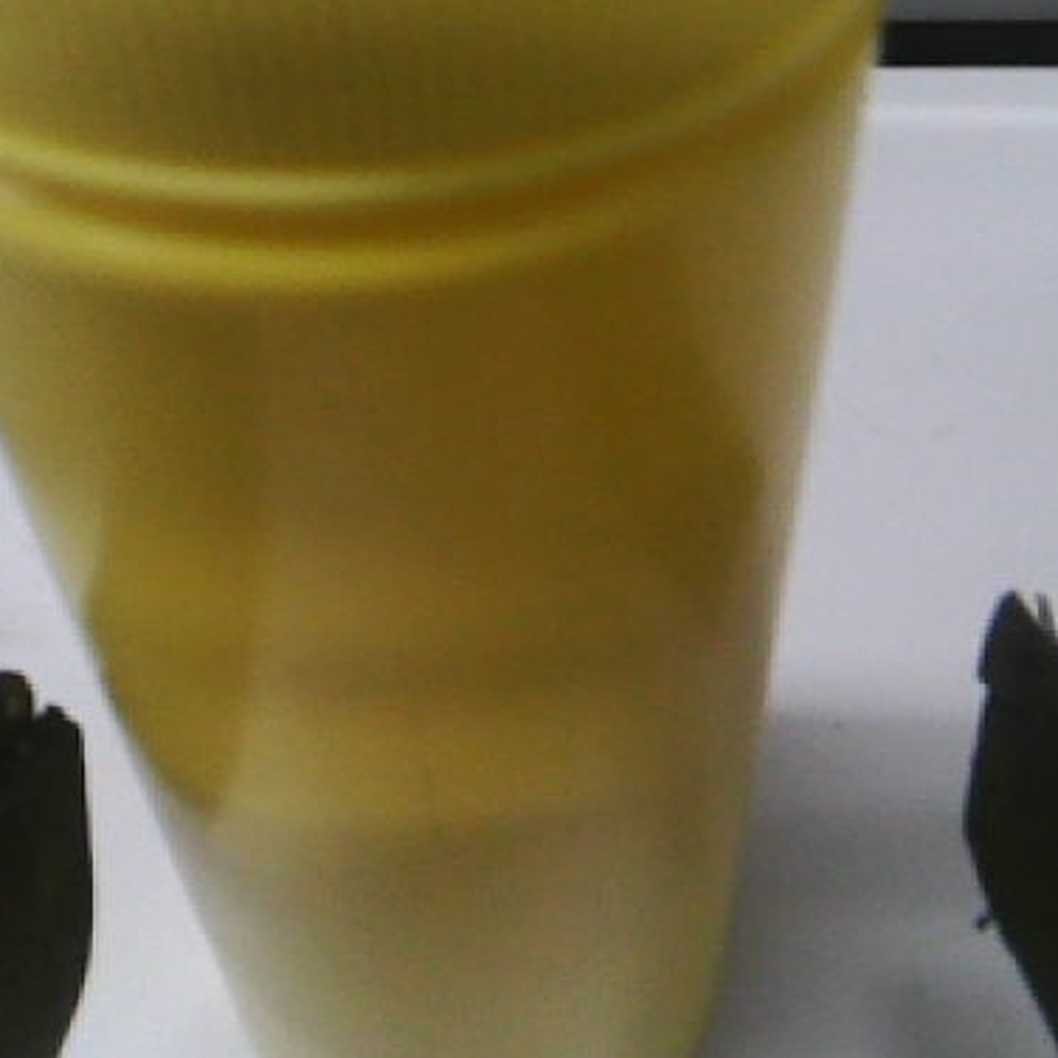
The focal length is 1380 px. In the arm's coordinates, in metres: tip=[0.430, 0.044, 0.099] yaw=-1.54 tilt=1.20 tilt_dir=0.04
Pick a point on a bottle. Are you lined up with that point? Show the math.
Bottle: pixel (412, 445)
Where the gripper would land if lowered vertically: (539, 944)
Offset right in the picture ≈ -0.005 m
Offset up in the picture ≈ -0.010 m (measured parallel to the ground, though from here the point appears above the landing spot)
Picture right, in the arm's axes = (cos(yaw), sin(yaw)) = (cos(-1.54), sin(-1.54)) = (0.031, -1.000)
Picture up, in the arm's axes = (-sin(yaw), cos(yaw)) = (1.000, 0.031)
Move = offset right × picture right + offset up × picture up = -0.005 × (0.031, -1.000) + (-0.010) × (1.000, 0.031) = (-0.010, 0.005) m
Target = tip + move = (0.430, 0.044) + (-0.010, 0.005) = (0.420, 0.049) m
Distance to move = √((-0.010)² + 0.005²) = 0.011 m
Lined up (within 0.02 m)? 0.011 < 0.02, so yes
